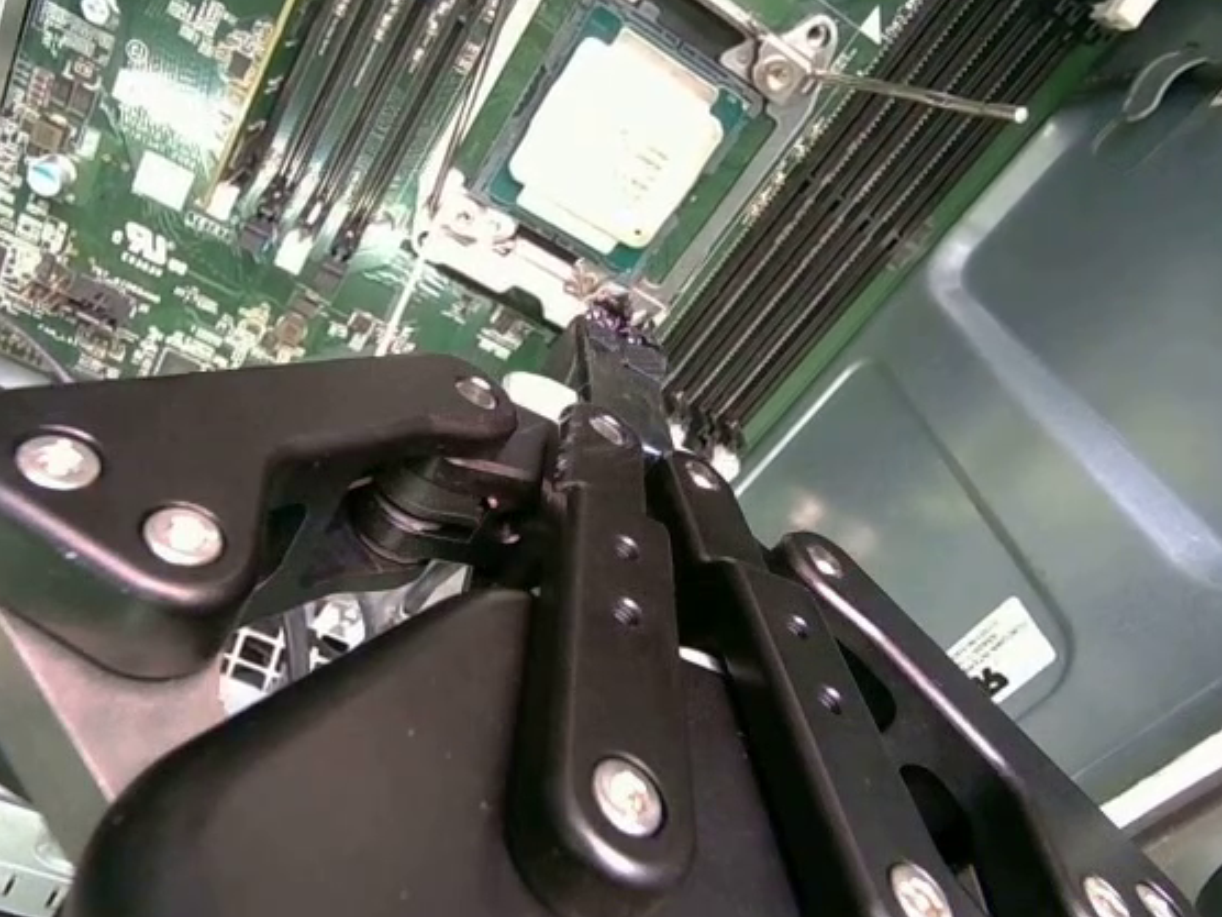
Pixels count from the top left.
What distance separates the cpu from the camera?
21.2 cm
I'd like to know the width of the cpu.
4.3 cm
